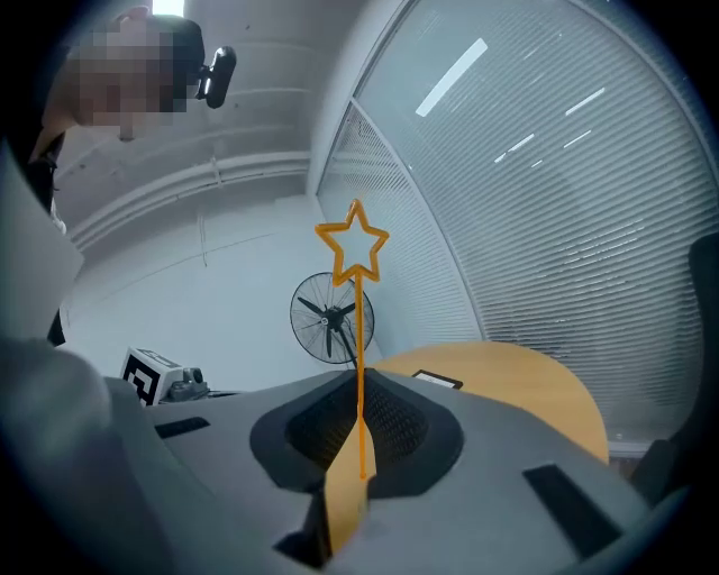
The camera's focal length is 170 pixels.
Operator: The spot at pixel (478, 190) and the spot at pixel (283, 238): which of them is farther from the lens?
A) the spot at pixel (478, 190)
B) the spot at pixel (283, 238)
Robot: B
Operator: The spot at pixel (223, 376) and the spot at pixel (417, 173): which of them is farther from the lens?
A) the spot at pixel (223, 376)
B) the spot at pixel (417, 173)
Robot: A
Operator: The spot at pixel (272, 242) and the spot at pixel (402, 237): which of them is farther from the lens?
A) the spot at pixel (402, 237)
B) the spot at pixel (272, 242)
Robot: B
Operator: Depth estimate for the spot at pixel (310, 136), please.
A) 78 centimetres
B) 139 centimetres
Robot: B
